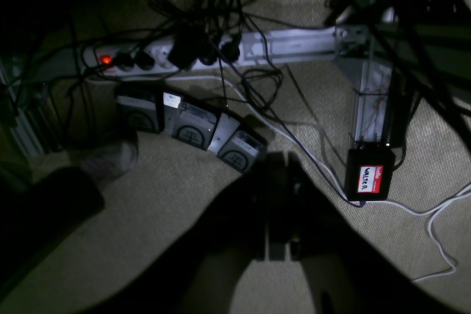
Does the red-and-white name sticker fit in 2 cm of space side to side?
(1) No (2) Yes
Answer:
1
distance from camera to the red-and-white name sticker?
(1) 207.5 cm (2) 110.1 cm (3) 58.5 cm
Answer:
3
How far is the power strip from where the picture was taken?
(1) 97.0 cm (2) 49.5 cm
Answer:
2
